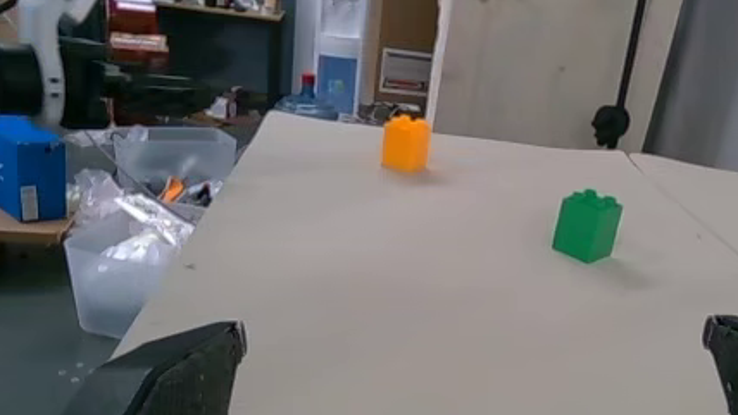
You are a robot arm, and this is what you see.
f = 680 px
Judging by the image, how wide do you think the orange-yellow cube at [407, 138] is?
1. 7.4 cm
2. 4.1 cm

2

which one closer to camera, the orange-yellow cube at [407, 138] or the green cube at [587, 226]?
1. the green cube
2. the orange-yellow cube

1

Quick one: is the green cube at [587, 226] under 1.7 cm wide?
1. No
2. Yes

1

